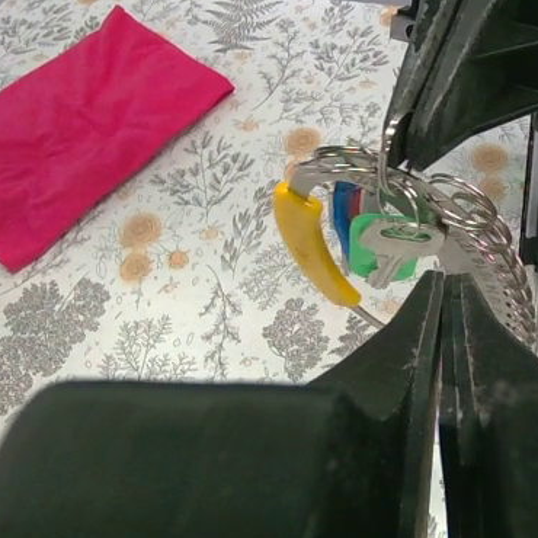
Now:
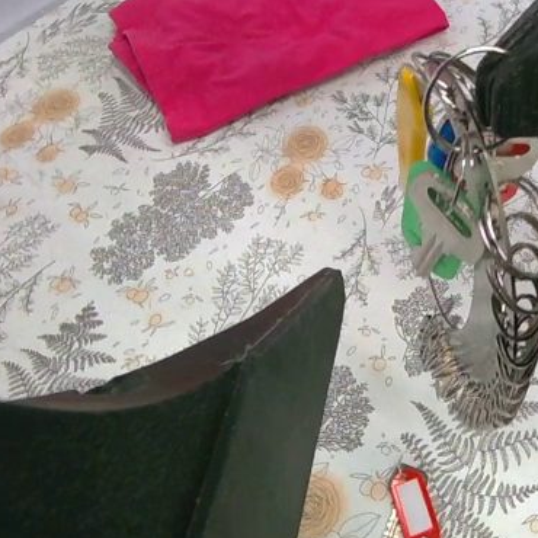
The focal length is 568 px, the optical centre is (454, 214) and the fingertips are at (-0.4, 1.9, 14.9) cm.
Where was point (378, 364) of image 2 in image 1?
[265, 382]
